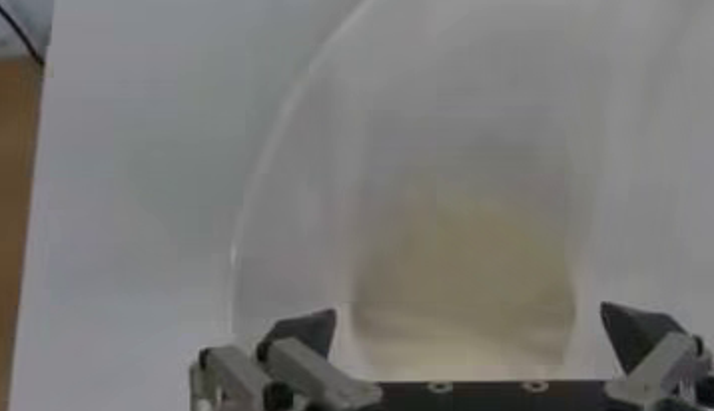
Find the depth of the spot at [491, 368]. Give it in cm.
24.7cm
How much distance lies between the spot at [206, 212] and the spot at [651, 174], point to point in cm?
16.6cm
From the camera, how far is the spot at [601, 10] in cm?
22.4cm
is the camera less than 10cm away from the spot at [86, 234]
no
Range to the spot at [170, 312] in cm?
25.2cm
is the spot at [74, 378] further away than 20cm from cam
yes
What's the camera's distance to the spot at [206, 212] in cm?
24.7cm
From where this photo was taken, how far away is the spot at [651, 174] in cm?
23.7cm
